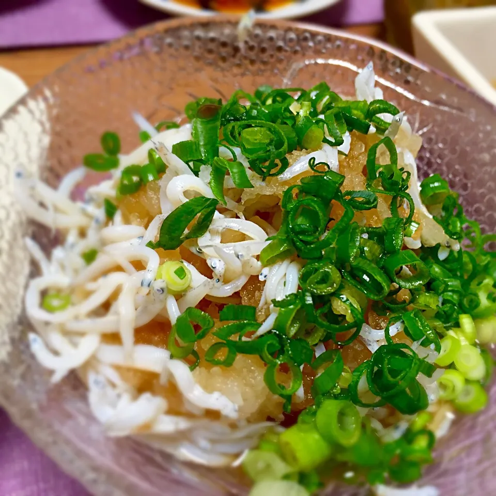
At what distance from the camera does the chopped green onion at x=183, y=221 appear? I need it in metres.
0.124 metres
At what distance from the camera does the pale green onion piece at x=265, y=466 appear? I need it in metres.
0.127 metres
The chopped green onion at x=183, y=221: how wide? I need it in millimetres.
6 millimetres
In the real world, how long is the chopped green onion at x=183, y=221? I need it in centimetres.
1.3 centimetres
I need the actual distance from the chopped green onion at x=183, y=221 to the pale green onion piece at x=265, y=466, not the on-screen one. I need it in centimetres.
4.4 centimetres
